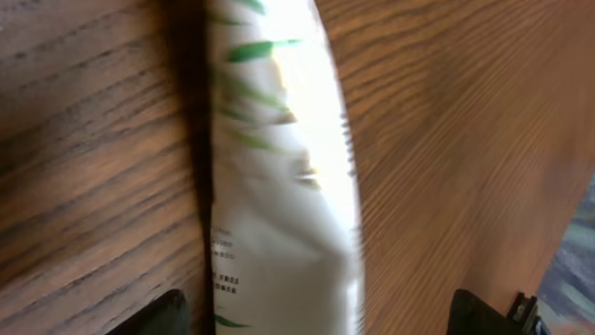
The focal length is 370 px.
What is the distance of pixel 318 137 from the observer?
0.383ft

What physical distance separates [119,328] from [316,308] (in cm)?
6.7

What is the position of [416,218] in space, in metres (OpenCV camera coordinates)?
(0.077, 0.033, 0.233)

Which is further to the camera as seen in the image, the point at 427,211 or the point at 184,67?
the point at 427,211

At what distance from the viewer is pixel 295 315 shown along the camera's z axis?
4.94 inches

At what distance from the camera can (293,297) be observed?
0.12 m

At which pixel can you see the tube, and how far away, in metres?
[317, 326], 0.124 metres

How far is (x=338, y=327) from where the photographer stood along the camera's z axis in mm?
124

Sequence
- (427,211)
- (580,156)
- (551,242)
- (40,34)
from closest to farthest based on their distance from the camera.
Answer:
(40,34) → (427,211) → (551,242) → (580,156)

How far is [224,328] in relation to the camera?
13.4 centimetres

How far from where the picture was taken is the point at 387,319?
0.23 metres

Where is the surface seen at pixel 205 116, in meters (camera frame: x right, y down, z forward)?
(-0.032, -0.018, 0.129)

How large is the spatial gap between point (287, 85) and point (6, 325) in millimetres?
100

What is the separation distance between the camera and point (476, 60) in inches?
10.27

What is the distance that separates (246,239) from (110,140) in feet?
0.17

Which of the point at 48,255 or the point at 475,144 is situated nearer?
the point at 48,255

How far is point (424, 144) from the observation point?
0.23 metres

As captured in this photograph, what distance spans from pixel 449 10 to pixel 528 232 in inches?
12.21
